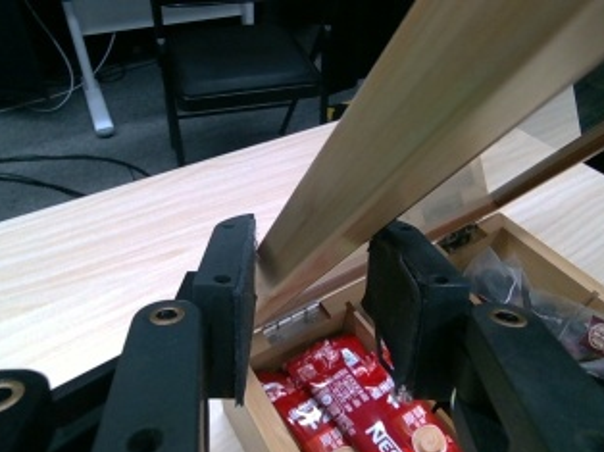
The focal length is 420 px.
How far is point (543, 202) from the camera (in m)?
0.429
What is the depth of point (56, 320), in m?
0.313
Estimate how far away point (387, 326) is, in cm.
9.0
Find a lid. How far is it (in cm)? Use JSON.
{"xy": [460, 79], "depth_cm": 5.1}
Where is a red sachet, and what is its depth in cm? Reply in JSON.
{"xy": [316, 435], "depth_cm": 19.1}
